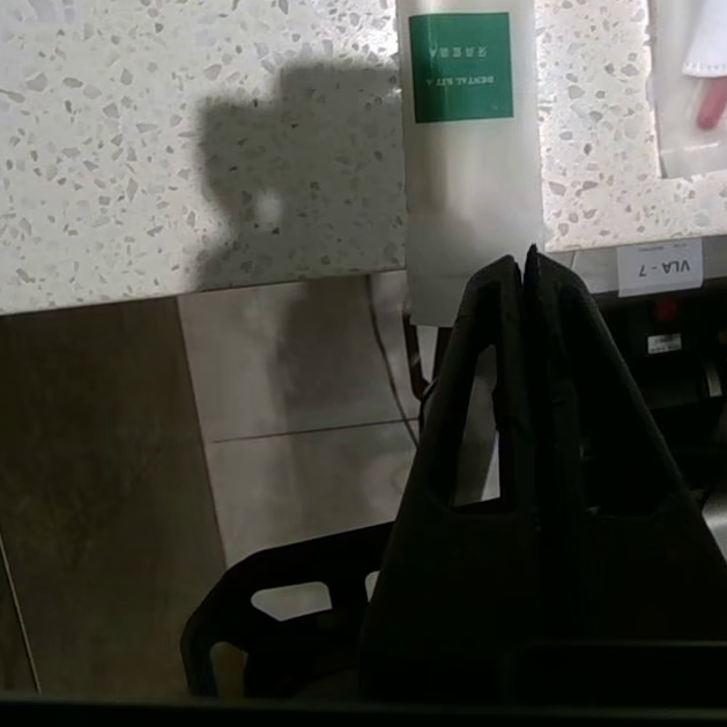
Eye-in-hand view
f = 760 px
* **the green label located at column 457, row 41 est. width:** 0.027 m
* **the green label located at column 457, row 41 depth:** 0.203 m
